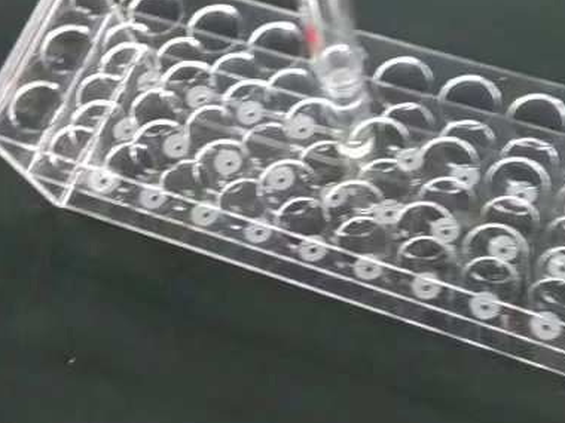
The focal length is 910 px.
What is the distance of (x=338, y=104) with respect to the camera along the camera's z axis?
12.95 inches

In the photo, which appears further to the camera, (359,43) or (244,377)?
(244,377)

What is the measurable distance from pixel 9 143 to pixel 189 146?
0.079m

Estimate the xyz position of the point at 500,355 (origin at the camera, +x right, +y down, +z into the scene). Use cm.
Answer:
(8.2, 5.5, 33.8)

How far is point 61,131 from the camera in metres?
0.362

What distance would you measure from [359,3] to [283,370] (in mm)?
168

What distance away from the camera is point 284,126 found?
38.3 cm

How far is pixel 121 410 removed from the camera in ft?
1.158

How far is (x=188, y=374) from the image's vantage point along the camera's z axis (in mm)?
354

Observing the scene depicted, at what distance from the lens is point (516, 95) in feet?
0.987

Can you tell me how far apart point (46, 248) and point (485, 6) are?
0.703 ft

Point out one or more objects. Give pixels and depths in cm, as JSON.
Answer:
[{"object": "rack", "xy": [366, 210], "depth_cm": 36.5}, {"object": "test tube", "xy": [318, 15], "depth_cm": 27.0}]

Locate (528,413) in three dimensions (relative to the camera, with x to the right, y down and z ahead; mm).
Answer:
(90, 75, 329)

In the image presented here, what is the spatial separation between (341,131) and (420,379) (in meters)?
0.100

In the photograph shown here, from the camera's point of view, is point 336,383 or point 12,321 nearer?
point 336,383

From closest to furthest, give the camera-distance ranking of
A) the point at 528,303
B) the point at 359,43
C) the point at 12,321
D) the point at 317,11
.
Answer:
1. the point at 317,11
2. the point at 359,43
3. the point at 528,303
4. the point at 12,321

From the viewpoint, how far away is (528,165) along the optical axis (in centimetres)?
34.7

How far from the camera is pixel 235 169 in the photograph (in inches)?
14.98
